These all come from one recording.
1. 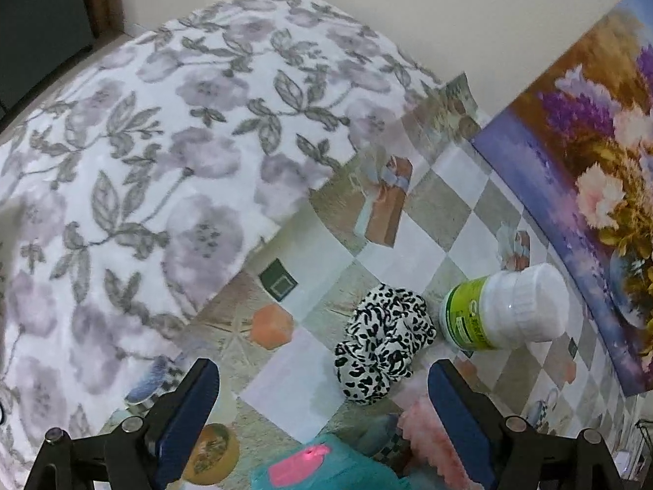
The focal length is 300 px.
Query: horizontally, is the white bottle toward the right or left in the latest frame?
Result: right
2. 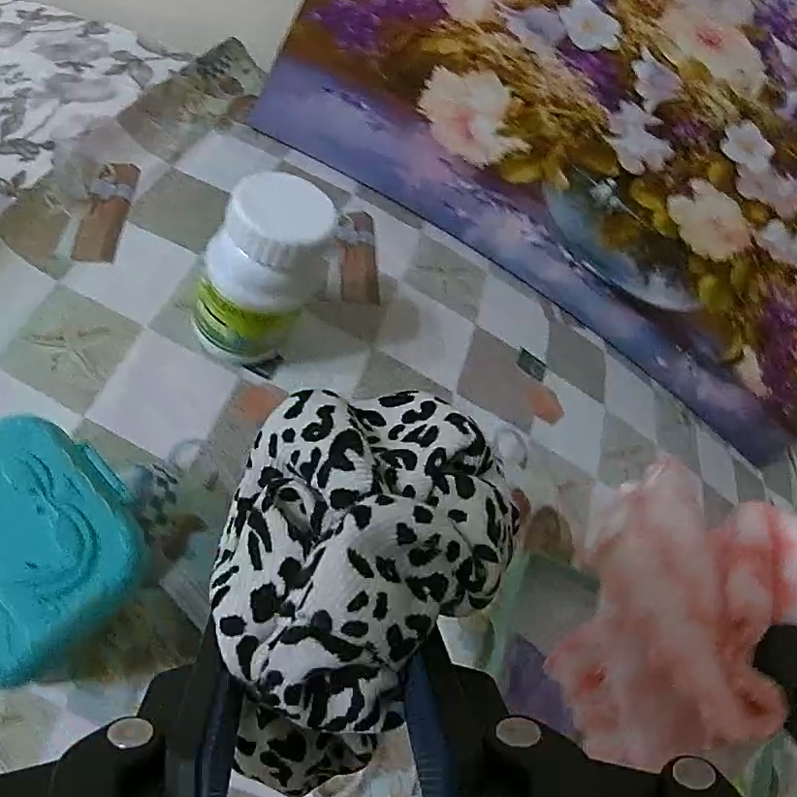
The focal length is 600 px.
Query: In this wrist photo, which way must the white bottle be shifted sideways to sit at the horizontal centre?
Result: right
